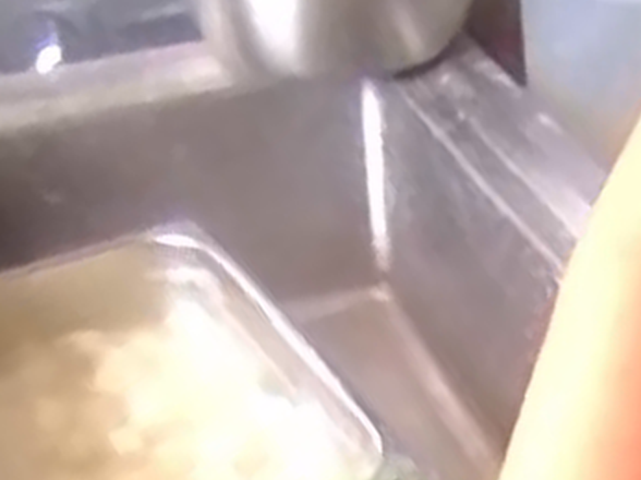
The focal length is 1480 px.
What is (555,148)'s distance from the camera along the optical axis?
0.929m

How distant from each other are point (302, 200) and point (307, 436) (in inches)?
11.36

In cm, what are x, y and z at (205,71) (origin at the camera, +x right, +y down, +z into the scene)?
(-8.2, -12.2, 106.1)

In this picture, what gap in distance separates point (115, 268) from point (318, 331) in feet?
0.662

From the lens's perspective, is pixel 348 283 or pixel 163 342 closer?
pixel 163 342

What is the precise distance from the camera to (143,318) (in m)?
0.990

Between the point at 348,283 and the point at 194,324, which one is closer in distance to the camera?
the point at 194,324

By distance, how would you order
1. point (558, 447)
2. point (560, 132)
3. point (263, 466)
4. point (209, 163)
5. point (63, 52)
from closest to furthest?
1. point (558, 447)
2. point (263, 466)
3. point (560, 132)
4. point (209, 163)
5. point (63, 52)

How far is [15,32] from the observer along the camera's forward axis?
3.818 feet

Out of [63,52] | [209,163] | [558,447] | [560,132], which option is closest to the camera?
[558,447]

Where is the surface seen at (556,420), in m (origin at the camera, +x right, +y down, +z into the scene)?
(0.067, 0.051, 0.423)

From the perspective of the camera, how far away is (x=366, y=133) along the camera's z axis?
107.9 cm

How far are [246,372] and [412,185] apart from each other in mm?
210

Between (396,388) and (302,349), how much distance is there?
18.1 centimetres

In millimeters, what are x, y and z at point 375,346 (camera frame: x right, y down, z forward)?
(42, 79, 1117)

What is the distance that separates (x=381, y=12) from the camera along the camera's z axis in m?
0.995

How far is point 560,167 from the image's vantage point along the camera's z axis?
0.907 metres

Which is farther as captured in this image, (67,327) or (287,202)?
(287,202)

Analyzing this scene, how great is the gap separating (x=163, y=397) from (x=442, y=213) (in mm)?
239

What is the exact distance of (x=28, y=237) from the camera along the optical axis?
1023mm

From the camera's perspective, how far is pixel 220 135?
3.479 ft

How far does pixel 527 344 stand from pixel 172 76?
32.8cm

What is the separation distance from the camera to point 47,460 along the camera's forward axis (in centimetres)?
84.8
